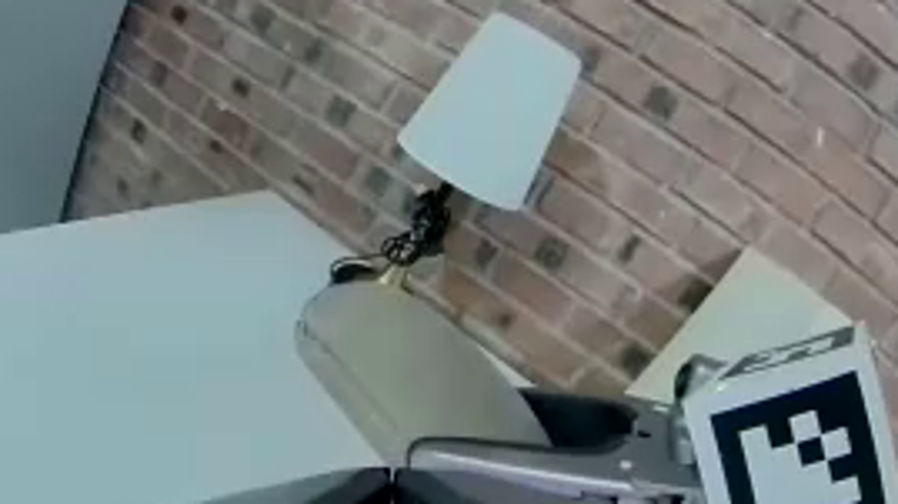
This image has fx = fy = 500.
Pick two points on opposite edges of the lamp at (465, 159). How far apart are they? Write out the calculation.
Real size ≈ 30.1 cm
Edge pixels: (416, 261), (530, 27)
Size in the image = √((530 - 416)² + (261 - 27)²) = 260 px
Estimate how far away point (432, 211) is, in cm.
60.1
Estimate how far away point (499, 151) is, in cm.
51.7
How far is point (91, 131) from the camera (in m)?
0.935
